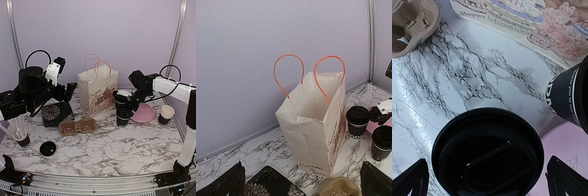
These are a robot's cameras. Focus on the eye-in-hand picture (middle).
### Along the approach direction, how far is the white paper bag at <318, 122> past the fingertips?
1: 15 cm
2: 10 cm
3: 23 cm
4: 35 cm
1

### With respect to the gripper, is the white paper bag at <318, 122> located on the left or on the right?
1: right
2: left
1

